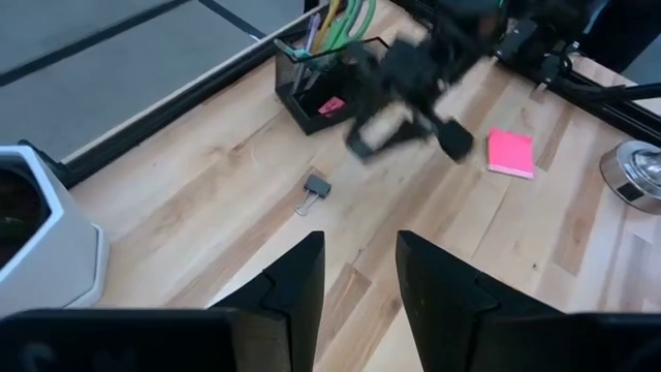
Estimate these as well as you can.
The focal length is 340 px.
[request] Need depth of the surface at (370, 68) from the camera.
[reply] 14.4 in
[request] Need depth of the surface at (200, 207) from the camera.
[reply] 16.6 in
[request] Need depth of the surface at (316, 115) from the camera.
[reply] 20.3 in
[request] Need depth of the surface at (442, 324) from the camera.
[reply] 2.9 in
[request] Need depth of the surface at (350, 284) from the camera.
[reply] 15.9 in
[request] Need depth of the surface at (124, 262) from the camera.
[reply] 14.6 in
